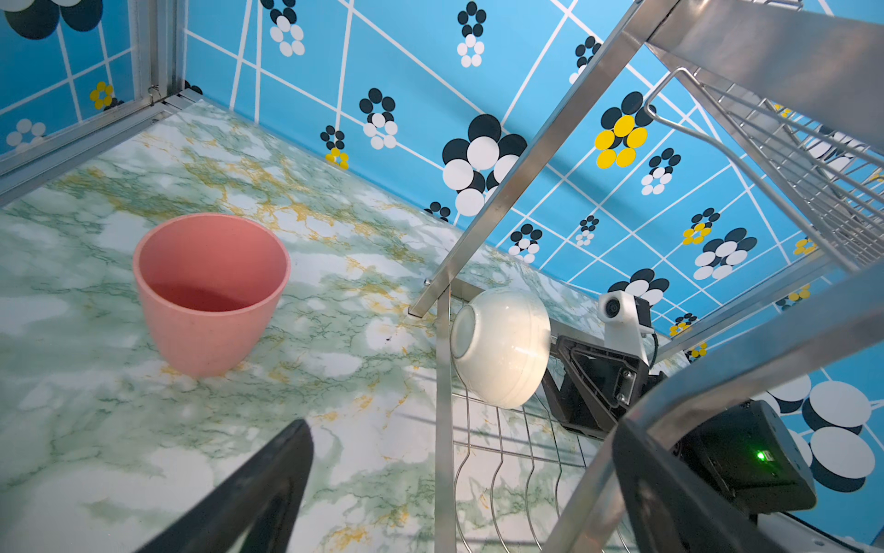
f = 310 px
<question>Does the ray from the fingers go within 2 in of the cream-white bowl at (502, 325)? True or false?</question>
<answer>False</answer>
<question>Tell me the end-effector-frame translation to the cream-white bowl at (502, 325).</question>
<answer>1.8 in to the right, 4.0 in down and 7.2 in forward</answer>
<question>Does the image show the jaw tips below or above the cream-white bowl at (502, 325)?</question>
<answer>Below</answer>
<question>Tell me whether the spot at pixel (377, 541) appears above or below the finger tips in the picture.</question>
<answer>Below</answer>
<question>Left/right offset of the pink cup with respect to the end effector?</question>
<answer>7.4 in to the left</answer>
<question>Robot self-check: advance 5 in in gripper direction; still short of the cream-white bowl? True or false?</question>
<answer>True</answer>
